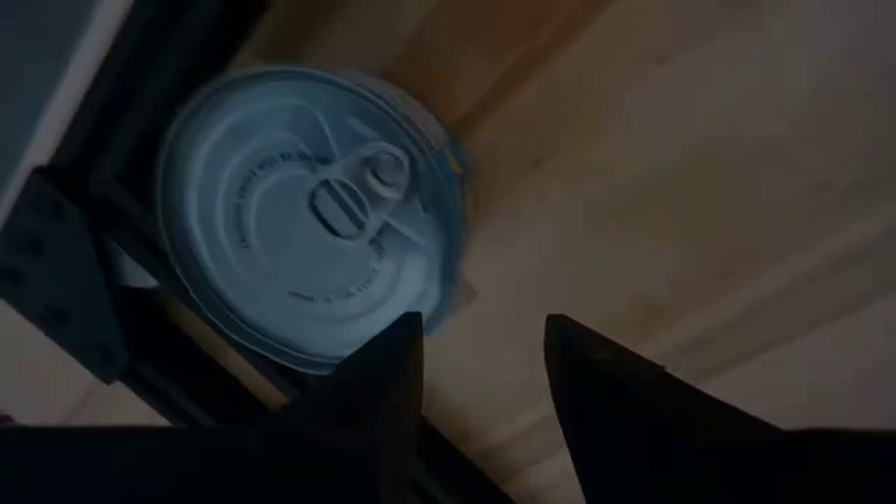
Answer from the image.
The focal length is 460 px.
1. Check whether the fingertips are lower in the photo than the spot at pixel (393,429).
No.
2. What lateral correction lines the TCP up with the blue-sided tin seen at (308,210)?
Close to 4.8 cm to the left.
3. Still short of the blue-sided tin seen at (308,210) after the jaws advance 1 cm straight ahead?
Yes.
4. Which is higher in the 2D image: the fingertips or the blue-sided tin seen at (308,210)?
In the 2D image, the blue-sided tin seen at (308,210) appears higher than the fingertips.
